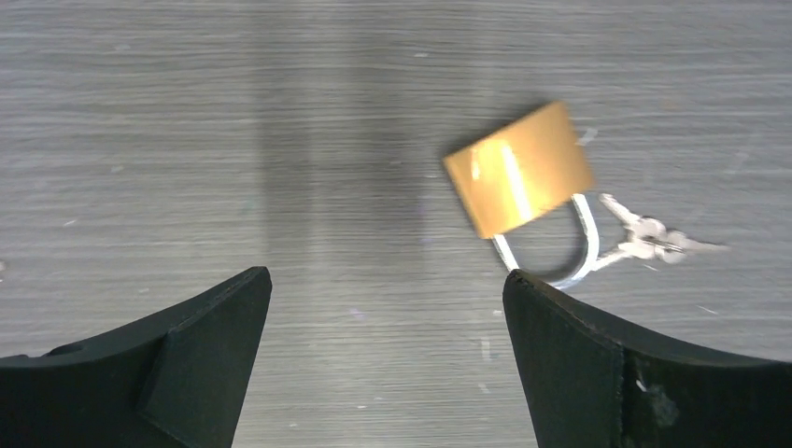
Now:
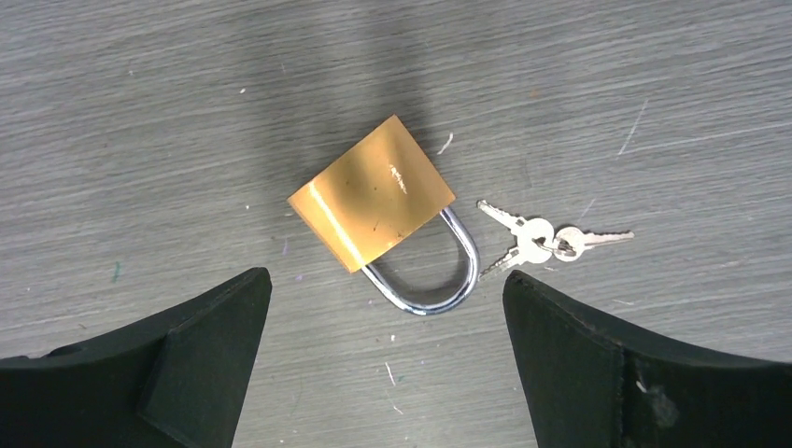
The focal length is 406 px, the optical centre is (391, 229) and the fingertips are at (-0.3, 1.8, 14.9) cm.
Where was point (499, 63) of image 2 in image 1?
[645, 76]
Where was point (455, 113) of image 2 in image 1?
[599, 111]
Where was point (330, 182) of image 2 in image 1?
[491, 148]
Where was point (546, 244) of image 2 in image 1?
[653, 243]
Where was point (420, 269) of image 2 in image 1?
[538, 249]
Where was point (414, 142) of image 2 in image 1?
[569, 128]
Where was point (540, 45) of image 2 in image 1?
[682, 66]
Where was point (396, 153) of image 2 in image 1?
[554, 134]
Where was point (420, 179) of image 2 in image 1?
[569, 161]
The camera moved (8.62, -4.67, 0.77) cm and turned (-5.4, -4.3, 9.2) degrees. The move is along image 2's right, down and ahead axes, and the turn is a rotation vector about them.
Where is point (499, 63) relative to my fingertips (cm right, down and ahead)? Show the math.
Same point in image 1: (645, 76)
Lens distortion: small
With the camera's turn undone = (645, 76) rotated by (5.4, 4.3, -9.2) degrees = (669, -25)
Parallax in x = 669 - 499 = 170 px
Pixels from centre = 669 - 391 = 278 px
Depth = (focal length * move right - pixels from centre * move ahead) / parallax = (406 * 8.62 - 278 * 0.77) / 170 = (3499.72 - 214.06) / 170 = 3285.66 / 170 = 19.3 cm
Right of the camera = (x - centre x) * depth / focal length = (499 - 391) * 19.3 / 406 = 5.1 cm
Down from the camera = (y - centre y) * depth / focal length = (63 - 229) * 19.3 / 406 = -7.9 cm
From the fingertips = (right, down, depth) - fingertips = (5.1, -7.9, 19.3) - (-0.3, 1.8, 14.9) = (5.4, -9.7, 4.4) cm
Between the fingers? no
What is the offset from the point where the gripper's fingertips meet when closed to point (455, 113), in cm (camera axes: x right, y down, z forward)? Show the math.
Same point in image 1: (599, 111)
Lens distortion: small
With the camera's turn undone = (599, 111) rotated by (5.4, 4.3, -9.2) degrees = (621, 25)
Parallax in x = 621 - 455 = 166 px
Pixels from centre = 621 - 391 = 230 px
Depth = (focal length * move right - pixels from centre * move ahead) / parallax = (406 * 8.62 - 230 * 0.77) / 166 = (3499.72 - 177.1) / 166 = 3322.62 / 166 = 20.0 cm
Right of the camera = (x - centre x) * depth / focal length = (455 - 391) * 20.0 / 406 = 3.2 cm
Down from the camera = (y - centre y) * depth / focal length = (113 - 229) * 20.0 / 406 = -5.7 cm
From the fingertips = (right, down, depth) - fingertips = (3.2, -5.7, 20.0) - (-0.3, 1.8, 14.9) = (3.5, -7.5, 5.1) cm
Between the fingers? no
